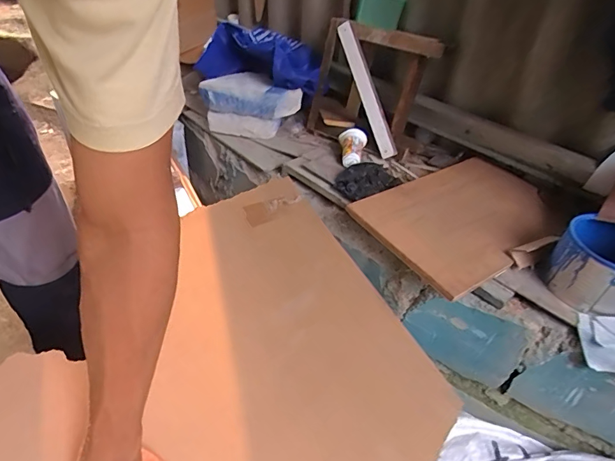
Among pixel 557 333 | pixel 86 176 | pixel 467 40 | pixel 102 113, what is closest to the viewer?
pixel 102 113

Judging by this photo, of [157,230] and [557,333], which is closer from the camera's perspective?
[157,230]

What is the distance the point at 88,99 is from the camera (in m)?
0.233

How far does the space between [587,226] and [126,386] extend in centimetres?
88.0

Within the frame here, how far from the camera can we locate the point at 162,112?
0.900 ft

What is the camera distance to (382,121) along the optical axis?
3.565ft

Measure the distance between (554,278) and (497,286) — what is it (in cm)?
10.5

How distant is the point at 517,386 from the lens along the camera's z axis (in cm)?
88.2

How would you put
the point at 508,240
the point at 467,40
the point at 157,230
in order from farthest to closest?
the point at 467,40 → the point at 508,240 → the point at 157,230

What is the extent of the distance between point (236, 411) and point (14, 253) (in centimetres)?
34.0

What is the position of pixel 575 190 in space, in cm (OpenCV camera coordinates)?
(63.0, -9.6, 104.4)

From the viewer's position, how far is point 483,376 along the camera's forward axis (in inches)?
35.71

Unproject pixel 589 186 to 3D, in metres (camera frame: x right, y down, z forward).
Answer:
(0.689, -0.107, 1.091)

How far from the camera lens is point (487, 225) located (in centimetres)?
96.3

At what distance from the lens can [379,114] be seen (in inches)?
42.84

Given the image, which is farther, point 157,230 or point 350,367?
point 350,367

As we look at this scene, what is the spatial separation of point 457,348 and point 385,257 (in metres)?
0.238

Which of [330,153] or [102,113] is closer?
[102,113]

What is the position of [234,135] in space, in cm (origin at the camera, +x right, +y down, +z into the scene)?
(-21.6, -27.9, 121.7)

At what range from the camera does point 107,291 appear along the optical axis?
0.314 m

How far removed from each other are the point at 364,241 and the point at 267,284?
32.5cm

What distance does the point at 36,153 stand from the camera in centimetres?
49.1

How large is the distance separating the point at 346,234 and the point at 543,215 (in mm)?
484
